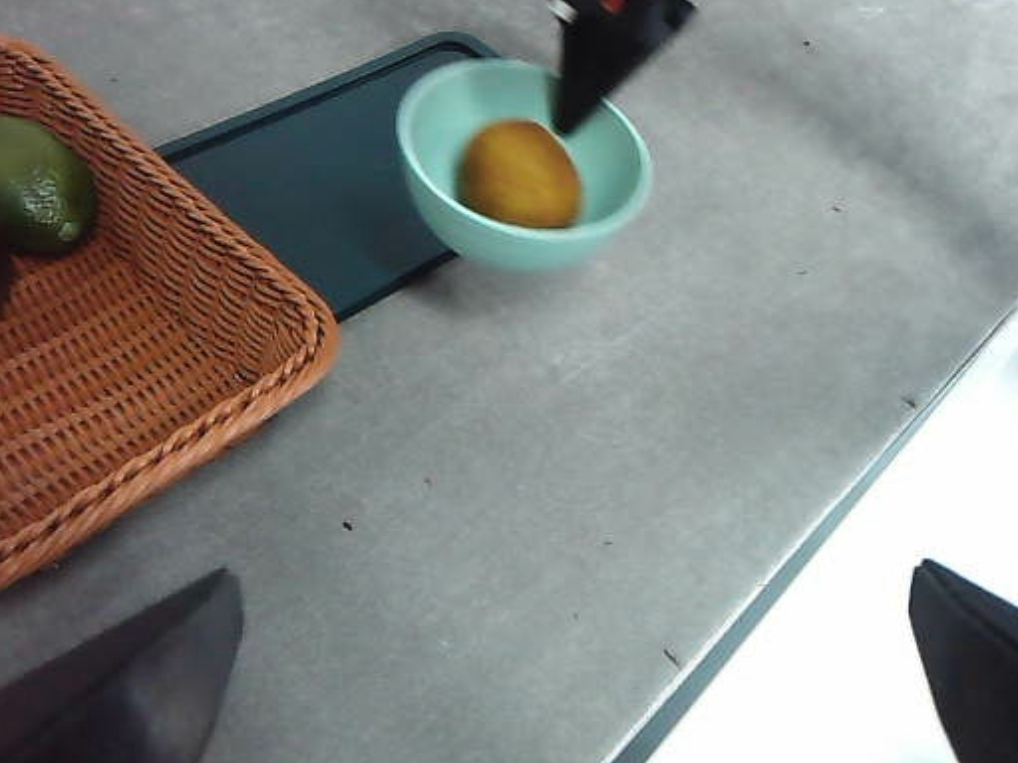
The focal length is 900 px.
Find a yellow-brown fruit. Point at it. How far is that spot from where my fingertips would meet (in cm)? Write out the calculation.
Where the fingertips would meet: pixel (587, 589), depth: about 12.3 cm
Yellow-brown fruit: pixel (521, 171), depth: about 47.5 cm
Ahead = object depth - fingertip depth = 47.5 - 12.3 = 35.2 cm
Right of the fingertips: about -3.2 cm
Down from the fingertips: about -13.6 cm
Total distance = sqrt(ahead^2 + right^2 + down^2) = sqrt(35.2^2 + (-3.2)^2 + (-13.6)^2) = 37.9 cm
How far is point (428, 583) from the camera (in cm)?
40.4
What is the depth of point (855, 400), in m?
0.513
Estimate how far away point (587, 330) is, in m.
0.511
